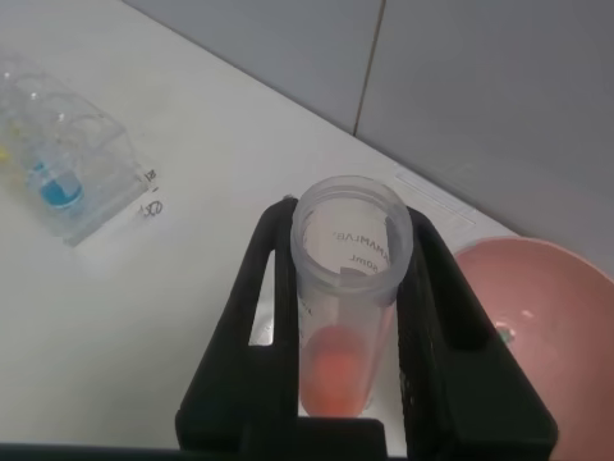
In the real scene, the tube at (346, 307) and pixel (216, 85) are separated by 41.7 centimeters, point to point.
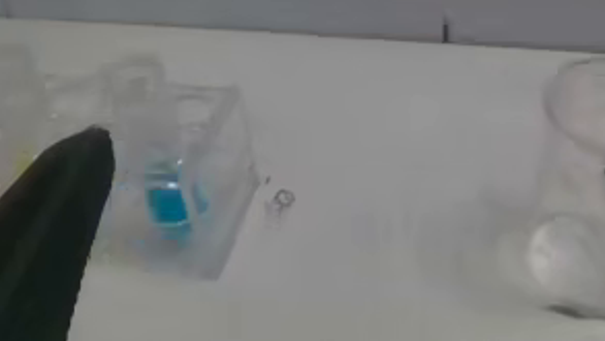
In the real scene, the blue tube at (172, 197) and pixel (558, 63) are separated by 31.5 centimeters, point to point.
